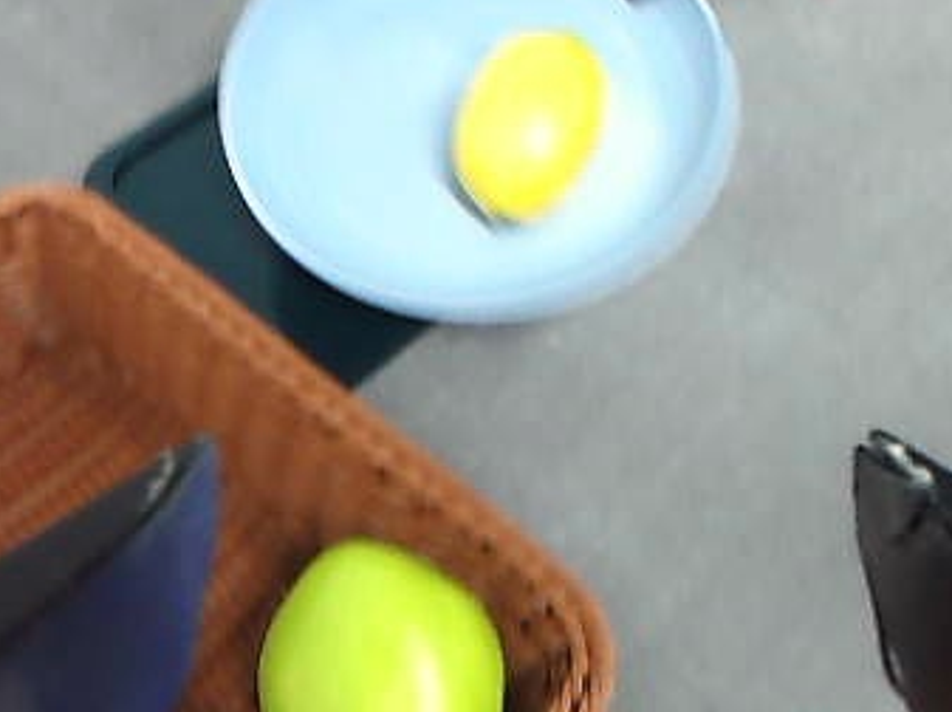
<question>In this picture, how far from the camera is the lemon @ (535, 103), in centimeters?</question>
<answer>53.2 cm</answer>
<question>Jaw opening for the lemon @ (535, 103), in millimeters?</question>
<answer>58 mm</answer>
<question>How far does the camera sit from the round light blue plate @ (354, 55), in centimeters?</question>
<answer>60.0 cm</answer>
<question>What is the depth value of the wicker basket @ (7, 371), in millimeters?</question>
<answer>499 mm</answer>
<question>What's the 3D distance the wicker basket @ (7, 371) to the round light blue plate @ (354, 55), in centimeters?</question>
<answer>20.7 cm</answer>
